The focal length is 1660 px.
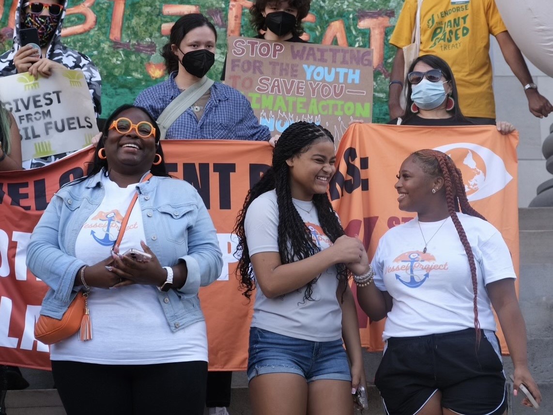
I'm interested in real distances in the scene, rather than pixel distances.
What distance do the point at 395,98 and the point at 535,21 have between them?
1231 mm

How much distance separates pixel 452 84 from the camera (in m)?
10.9

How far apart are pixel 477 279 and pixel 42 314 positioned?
206cm

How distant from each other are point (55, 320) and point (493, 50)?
39.1 feet

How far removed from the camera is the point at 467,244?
7.59 metres

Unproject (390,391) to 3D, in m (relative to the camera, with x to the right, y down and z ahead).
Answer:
(0.52, 0.83, 7.49)

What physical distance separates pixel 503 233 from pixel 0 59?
3568 millimetres

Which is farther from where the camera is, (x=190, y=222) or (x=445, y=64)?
(x=445, y=64)

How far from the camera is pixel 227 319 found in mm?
9797

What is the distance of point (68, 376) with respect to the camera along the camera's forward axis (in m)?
6.62

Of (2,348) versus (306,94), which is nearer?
(2,348)

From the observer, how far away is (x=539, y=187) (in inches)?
612

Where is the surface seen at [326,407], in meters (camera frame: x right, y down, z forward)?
(0.22, 0.86, 7.16)

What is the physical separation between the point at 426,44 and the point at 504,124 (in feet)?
9.32

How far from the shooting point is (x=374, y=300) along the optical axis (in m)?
7.95

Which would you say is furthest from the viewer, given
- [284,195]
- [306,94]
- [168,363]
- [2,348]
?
[306,94]

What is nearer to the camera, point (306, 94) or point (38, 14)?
point (38, 14)

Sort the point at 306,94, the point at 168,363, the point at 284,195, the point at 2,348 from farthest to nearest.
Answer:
the point at 306,94 → the point at 2,348 → the point at 284,195 → the point at 168,363

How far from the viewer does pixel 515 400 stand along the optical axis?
9.83 meters

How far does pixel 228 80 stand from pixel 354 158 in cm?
297

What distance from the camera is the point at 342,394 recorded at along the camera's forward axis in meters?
7.25

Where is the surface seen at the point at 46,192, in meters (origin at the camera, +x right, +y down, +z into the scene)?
(-1.41, -0.09, 10.15)

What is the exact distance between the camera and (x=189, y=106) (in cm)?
1056
